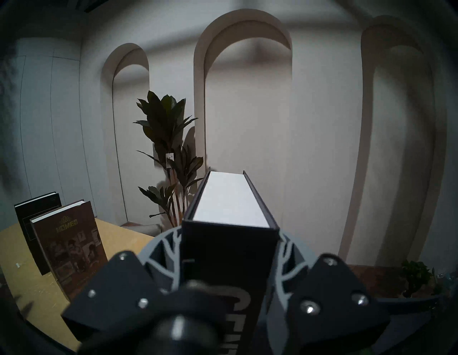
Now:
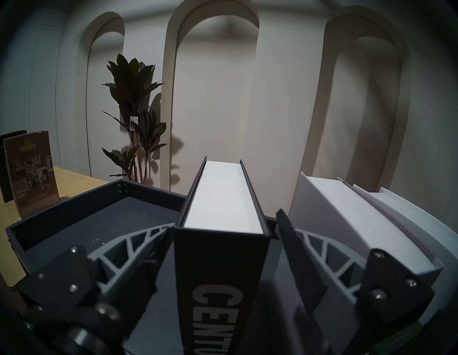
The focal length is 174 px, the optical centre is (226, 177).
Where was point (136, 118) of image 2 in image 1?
[171, 154]
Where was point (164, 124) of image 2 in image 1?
[201, 158]
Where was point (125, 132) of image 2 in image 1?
[160, 168]
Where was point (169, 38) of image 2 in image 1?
[197, 67]
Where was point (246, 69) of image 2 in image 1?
[281, 92]
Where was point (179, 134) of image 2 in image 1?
[214, 165]
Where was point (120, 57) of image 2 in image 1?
[150, 94]
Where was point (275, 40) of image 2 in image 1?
[311, 60]
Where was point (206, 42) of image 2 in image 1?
[235, 68]
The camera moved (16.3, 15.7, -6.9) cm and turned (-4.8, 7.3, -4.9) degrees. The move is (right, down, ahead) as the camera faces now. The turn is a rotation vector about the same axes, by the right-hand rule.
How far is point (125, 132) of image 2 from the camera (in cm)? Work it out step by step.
Same point in image 1: (160, 168)
Lens distortion: too large to triangulate
Estimated depth ~ 169.6 cm
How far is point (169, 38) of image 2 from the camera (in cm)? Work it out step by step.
Same point in image 1: (197, 67)
Lens distortion: too large to triangulate
Estimated depth ~ 138.1 cm
